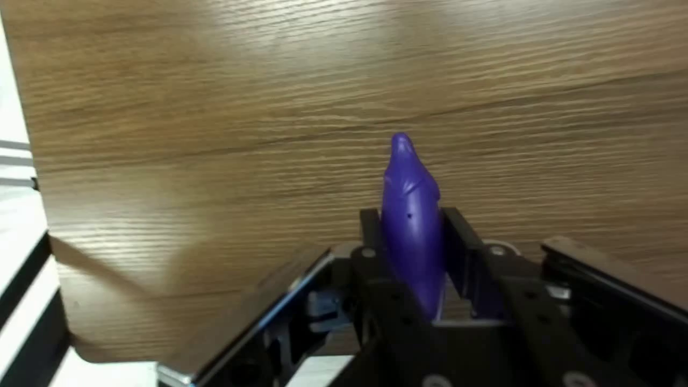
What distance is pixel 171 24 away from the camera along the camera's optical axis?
0.817ft

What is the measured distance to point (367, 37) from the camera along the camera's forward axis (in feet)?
0.785

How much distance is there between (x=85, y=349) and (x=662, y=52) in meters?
0.436

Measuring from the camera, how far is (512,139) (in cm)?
24.2

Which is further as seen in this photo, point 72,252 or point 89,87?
point 72,252

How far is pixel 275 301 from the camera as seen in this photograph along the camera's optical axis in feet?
0.334

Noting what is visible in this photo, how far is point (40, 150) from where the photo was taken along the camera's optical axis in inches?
10.83

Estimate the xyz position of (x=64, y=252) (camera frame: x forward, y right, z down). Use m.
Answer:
(0.289, -0.206, 0.042)

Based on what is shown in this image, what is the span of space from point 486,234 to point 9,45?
1.111 ft

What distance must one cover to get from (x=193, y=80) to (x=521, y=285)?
232mm

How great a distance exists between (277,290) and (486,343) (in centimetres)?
5.4

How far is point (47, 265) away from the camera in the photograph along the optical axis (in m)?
0.293

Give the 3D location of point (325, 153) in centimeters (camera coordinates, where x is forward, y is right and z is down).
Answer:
(25.6, -1.3, -2.7)

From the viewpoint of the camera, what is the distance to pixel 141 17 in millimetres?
250

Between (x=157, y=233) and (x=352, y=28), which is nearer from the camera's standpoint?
(x=352, y=28)

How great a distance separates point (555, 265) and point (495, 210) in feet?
0.453

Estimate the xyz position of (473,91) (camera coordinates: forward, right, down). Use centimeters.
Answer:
(23.9, 7.7, -6.3)

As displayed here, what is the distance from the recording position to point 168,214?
10.85 inches

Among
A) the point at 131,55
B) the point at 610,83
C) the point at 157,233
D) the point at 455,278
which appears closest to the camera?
the point at 455,278

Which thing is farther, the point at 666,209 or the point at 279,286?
the point at 666,209

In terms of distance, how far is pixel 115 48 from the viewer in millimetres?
256

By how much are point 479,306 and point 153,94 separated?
9.48 inches

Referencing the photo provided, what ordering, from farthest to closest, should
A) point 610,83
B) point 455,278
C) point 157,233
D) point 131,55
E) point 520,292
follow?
point 157,233 > point 131,55 > point 610,83 > point 455,278 > point 520,292
